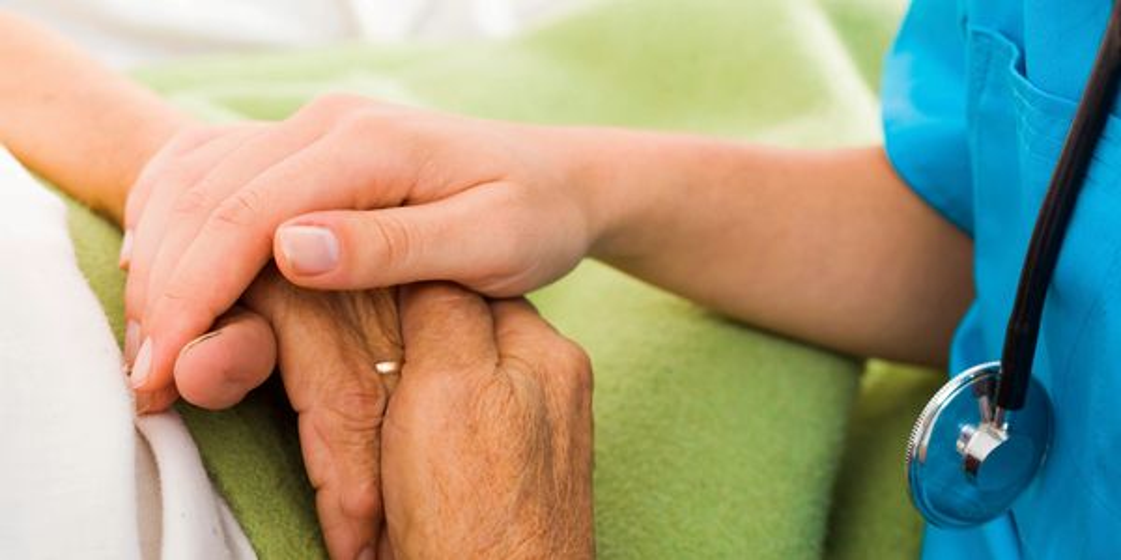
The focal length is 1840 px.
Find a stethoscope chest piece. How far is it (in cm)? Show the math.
Location: (976, 450)
Edge pixels: (927, 519), (1032, 379)
Span in the image = sqrt((1032 - 927)^2 + (519 - 379)^2) = 175 px
Real span ≈ 4.5 cm
Depth = focal length * real span / span in the image = 1840 * 4.5 / 175 = 47.3 cm
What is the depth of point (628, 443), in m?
0.57
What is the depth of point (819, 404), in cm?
60.0
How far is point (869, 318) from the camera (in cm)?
60.9
